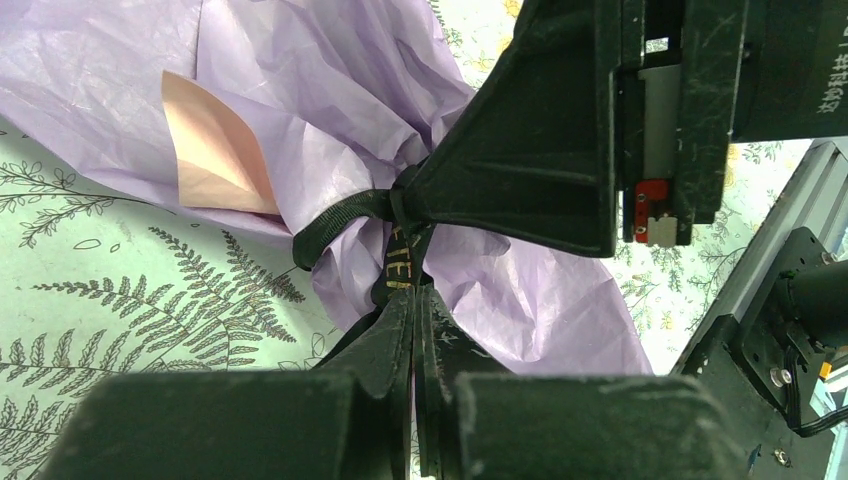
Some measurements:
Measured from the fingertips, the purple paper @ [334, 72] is 112 millimetres away.
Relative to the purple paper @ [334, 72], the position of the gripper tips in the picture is lower.
